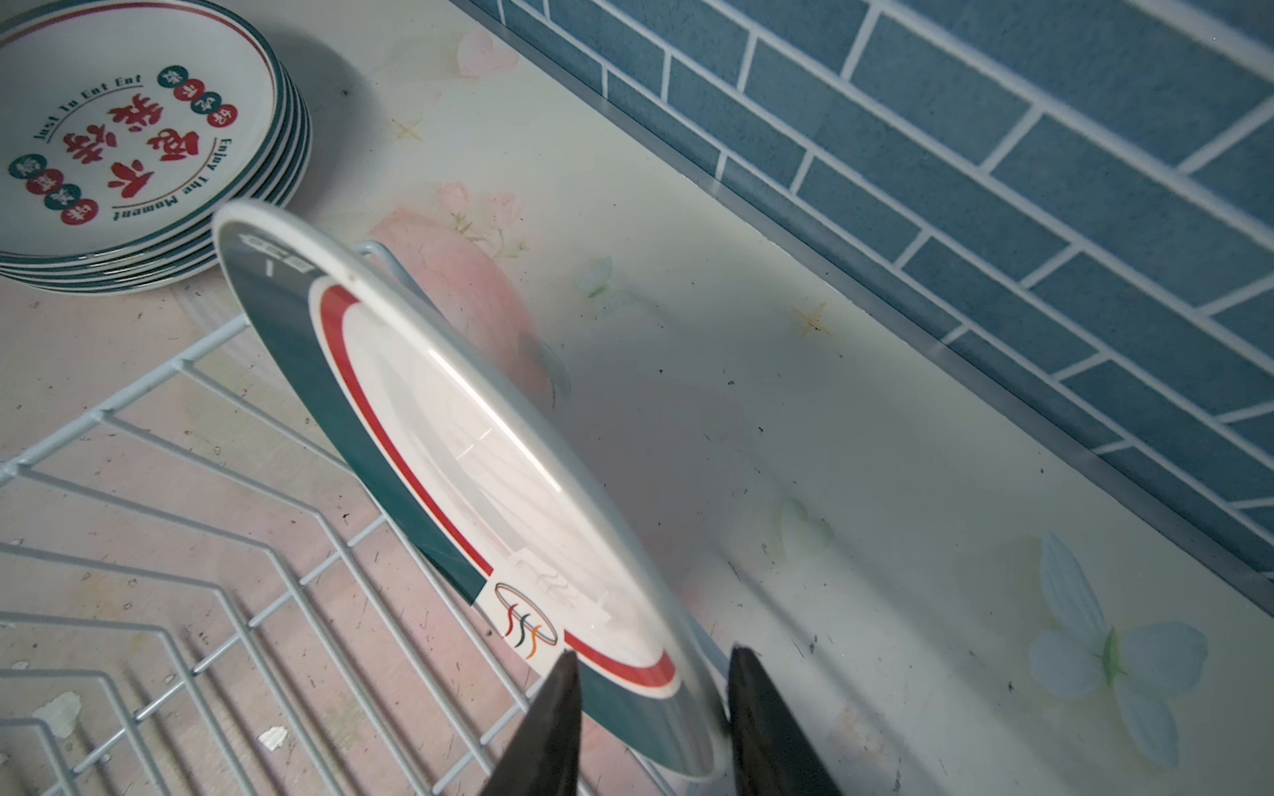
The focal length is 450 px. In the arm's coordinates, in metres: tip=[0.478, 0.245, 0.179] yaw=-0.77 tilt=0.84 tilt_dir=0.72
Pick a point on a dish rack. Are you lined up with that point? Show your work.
Dish rack: pixel (152, 559)
Spot straight below the gripper: (616, 631)
Error right in the picture ≈ -0.248 m
Error up in the picture ≈ 0.036 m
Picture right, in the arm's axes = (cos(yaw), sin(yaw)) = (cos(-0.77), sin(-0.77)) = (0.718, -0.696)
Picture up, in the arm's axes = (-sin(yaw), cos(yaw)) = (0.696, 0.718)
Move = error right × picture right + error up × picture up = -0.248 × (0.718, -0.696) + 0.036 × (0.696, 0.718) = (-0.153, 0.198) m
Goal = tip + move = (0.478, 0.245) + (-0.153, 0.198) = (0.325, 0.443) m
Length of the move = √((-0.153)² + 0.198²) = 0.250 m
Lined up (within 0.02 m)? 0.250 ≥ 0.02, so no
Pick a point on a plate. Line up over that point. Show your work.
Plate: pixel (139, 131)
Spot straight below the gripper: (616, 631)
Error right in the picture ≈ -0.307 m
Error up in the picture ≈ 0.278 m
Picture right, in the arm's axes = (cos(yaw), sin(yaw)) = (cos(-0.77), sin(-0.77)) = (0.718, -0.696)
Picture up, in the arm's axes = (-sin(yaw), cos(yaw)) = (0.696, 0.718)
Move = error right × picture right + error up × picture up = -0.307 × (0.718, -0.696) + 0.278 × (0.696, 0.718) = (-0.027, 0.413) m
Goal = tip + move = (0.478, 0.245) + (-0.027, 0.413) = (0.451, 0.658) m
Length of the move = √((-0.027)² + 0.413²) = 0.414 m
Lined up to begin with (within 0.02 m)? 0.414 ≥ 0.02, so no
